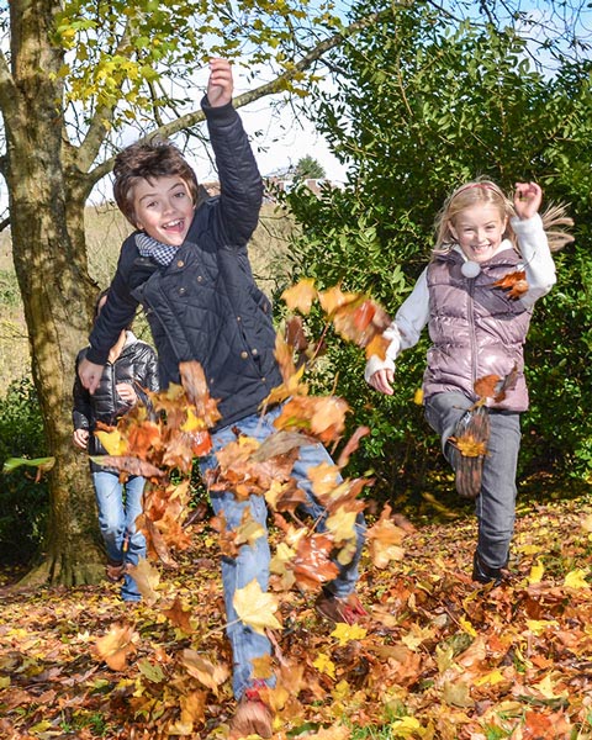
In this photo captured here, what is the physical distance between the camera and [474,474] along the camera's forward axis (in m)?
3.62

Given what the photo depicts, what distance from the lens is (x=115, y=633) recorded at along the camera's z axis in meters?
2.78

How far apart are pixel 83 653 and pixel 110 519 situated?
1315 mm

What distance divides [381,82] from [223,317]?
474 centimetres

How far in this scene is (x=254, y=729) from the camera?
2.62 m

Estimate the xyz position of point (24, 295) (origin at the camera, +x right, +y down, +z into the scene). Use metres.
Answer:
(-2.12, -0.58, 7.17)

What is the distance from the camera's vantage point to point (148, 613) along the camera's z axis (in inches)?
215

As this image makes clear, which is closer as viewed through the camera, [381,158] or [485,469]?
[485,469]

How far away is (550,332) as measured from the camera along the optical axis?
23.2 ft

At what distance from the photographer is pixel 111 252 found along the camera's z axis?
811 inches

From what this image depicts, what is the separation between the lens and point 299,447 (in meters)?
2.90

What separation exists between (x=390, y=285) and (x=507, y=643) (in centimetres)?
427

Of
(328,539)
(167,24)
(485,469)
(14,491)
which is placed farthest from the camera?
(14,491)

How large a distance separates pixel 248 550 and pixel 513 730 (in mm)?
947

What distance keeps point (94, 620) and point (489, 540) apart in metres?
2.88

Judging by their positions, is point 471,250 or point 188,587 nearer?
point 471,250

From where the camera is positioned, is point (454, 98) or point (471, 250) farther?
point (454, 98)

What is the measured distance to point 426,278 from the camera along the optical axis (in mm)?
3959

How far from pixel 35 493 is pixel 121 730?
5.86m

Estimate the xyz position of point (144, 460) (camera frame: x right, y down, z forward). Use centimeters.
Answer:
(-47, 28, 284)

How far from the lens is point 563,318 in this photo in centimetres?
713

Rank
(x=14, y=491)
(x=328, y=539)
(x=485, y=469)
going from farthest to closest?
(x=14, y=491), (x=485, y=469), (x=328, y=539)

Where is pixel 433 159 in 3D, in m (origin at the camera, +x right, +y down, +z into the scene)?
(1.09, -1.66, 7.29)
